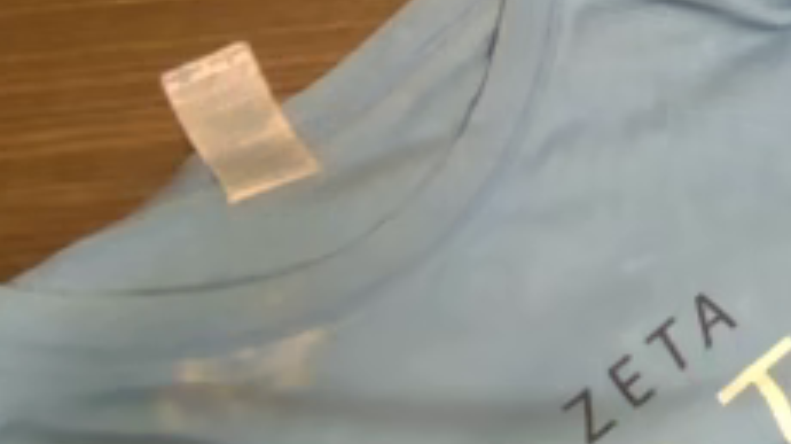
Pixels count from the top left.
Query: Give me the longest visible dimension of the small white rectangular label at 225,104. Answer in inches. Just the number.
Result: 1.7
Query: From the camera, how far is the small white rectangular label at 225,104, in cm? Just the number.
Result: 32.4
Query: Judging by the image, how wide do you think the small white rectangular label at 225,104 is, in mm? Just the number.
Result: 25
